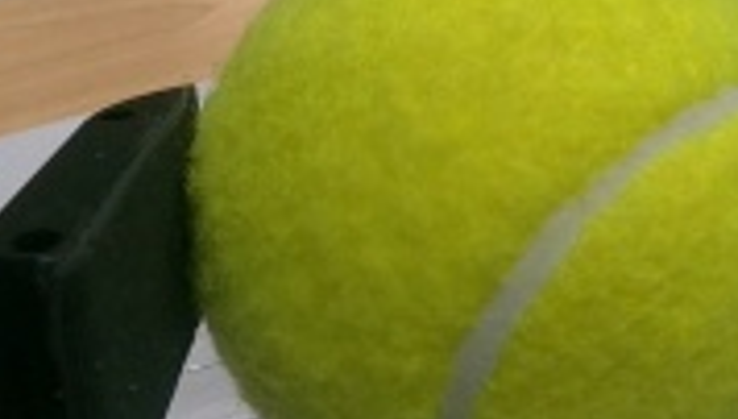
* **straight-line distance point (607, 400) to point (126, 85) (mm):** 321
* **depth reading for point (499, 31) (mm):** 66
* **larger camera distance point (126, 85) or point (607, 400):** point (126, 85)
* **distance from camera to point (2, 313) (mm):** 70
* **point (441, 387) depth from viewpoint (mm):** 67
